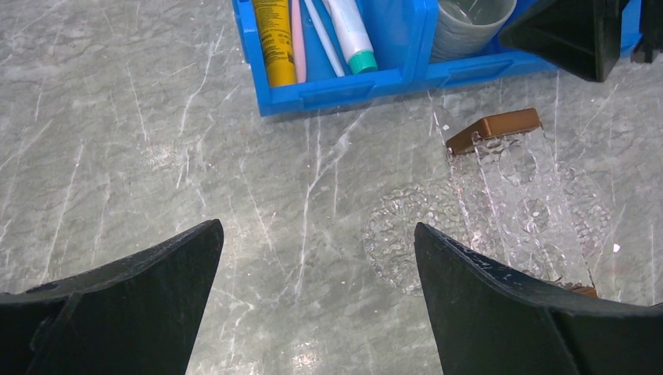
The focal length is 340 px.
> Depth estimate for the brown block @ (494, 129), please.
around 30.7 centimeters
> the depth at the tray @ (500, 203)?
around 37.9 centimeters
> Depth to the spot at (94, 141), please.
around 33.7 centimeters
